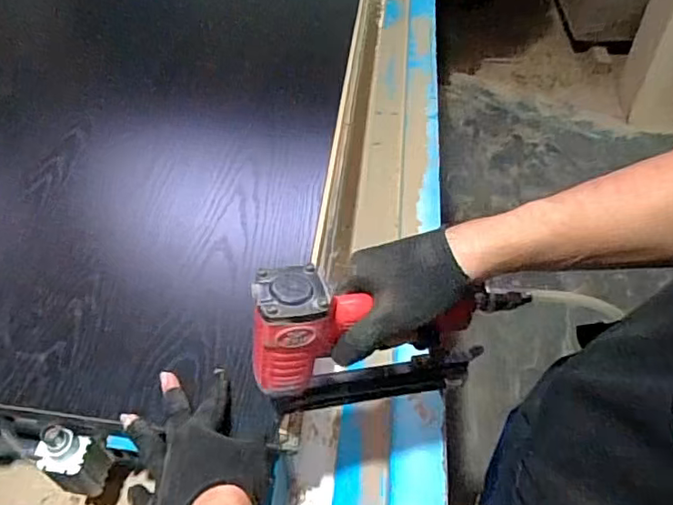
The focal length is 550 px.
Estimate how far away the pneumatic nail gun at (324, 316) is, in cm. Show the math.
Edges: (253, 307), (530, 302)
Physical size ≈ 25.0 cm
Apparent size = √((530 - 253)² + (307 - 302)²) = 277 px
Depth = focal length · physical size / apparent size = 550 · 25.0 / 277 = 49.6 cm
